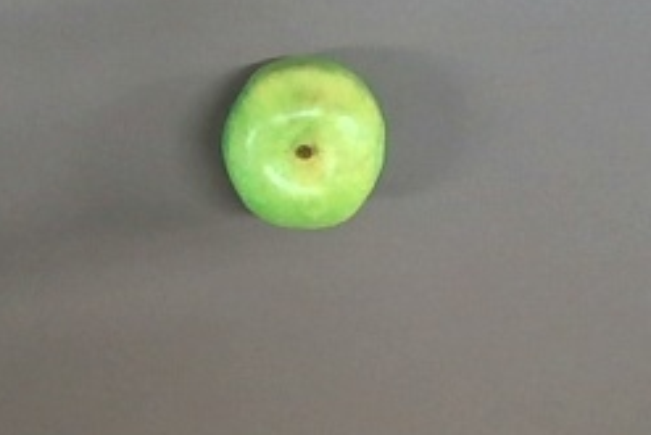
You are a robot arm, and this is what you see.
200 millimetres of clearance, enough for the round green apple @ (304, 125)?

Yes

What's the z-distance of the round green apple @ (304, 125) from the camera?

454 millimetres, roughly.

